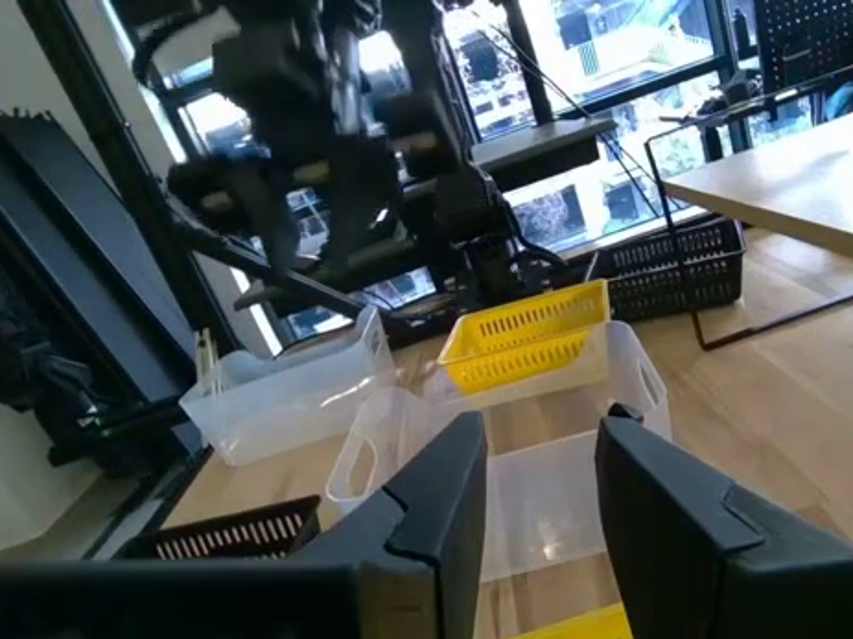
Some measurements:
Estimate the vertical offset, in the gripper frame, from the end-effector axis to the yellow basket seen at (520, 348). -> 13.3 cm down
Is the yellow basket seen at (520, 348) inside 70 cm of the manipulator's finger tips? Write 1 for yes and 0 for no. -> 1
